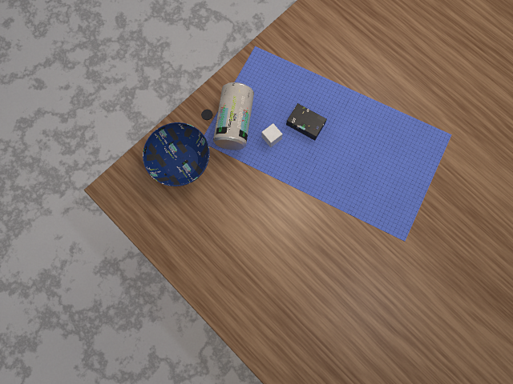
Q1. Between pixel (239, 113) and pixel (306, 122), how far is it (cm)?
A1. 14.0

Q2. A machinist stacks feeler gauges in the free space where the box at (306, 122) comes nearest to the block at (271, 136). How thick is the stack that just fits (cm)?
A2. 2.6

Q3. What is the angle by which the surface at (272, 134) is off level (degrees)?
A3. 0

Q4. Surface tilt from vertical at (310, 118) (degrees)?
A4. 90

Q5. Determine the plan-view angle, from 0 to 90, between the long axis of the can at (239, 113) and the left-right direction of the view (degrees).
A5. 82

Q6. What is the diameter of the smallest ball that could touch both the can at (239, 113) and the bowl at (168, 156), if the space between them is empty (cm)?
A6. 1.3

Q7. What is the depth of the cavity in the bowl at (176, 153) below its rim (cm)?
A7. 4.8

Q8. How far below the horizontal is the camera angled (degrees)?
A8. 76

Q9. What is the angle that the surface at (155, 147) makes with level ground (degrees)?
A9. 57

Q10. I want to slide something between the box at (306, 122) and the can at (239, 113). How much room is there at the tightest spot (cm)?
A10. 7.4

